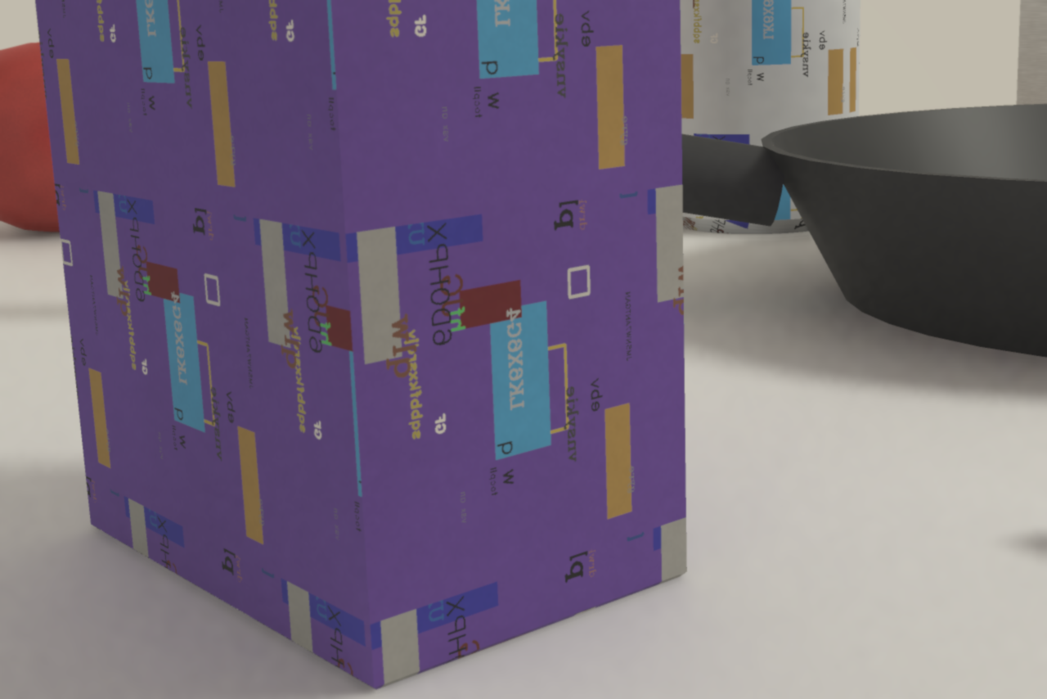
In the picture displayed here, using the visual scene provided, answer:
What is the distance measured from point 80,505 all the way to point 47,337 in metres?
0.158

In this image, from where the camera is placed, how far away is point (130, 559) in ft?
0.813

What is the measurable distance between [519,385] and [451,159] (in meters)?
0.033

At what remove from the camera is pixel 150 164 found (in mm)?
221

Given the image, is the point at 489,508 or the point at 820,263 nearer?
the point at 489,508

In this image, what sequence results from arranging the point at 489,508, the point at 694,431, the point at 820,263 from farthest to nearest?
the point at 820,263, the point at 694,431, the point at 489,508

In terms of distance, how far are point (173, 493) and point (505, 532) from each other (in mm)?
59

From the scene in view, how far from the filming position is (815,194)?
0.394m

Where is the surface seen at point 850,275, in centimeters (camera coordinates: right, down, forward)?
(8.9, -2.0, 40.7)

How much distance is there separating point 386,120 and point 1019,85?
67.22 inches

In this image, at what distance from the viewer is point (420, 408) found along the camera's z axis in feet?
0.636

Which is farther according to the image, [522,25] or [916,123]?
[916,123]

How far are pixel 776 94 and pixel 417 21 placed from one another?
1.222 ft

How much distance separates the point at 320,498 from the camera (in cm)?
19.8

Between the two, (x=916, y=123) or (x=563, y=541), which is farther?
(x=916, y=123)

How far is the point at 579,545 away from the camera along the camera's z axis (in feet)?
0.708

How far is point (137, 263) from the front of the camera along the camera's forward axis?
0.230 metres

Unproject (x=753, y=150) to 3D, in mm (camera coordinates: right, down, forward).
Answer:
(64, -56, 419)

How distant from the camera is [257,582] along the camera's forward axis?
0.217 meters

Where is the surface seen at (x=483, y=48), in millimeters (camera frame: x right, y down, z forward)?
(-5, -38, 191)

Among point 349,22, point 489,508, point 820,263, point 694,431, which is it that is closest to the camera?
point 349,22

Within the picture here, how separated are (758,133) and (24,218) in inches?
11.55

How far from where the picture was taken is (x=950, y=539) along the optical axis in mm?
243
